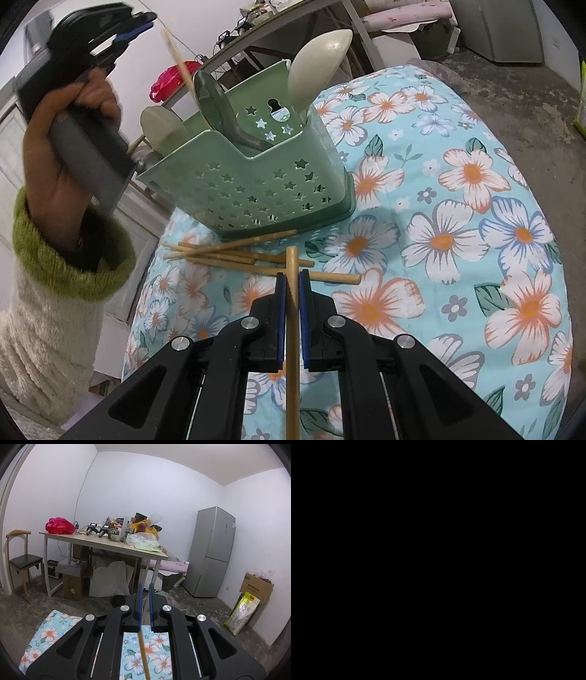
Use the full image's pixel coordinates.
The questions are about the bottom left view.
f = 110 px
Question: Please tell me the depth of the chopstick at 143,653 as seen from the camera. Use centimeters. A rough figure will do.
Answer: 9cm

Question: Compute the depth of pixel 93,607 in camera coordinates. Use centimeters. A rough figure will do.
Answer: 103cm

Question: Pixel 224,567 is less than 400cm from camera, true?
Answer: Yes

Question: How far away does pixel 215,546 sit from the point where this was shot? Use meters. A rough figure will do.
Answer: 1.59m

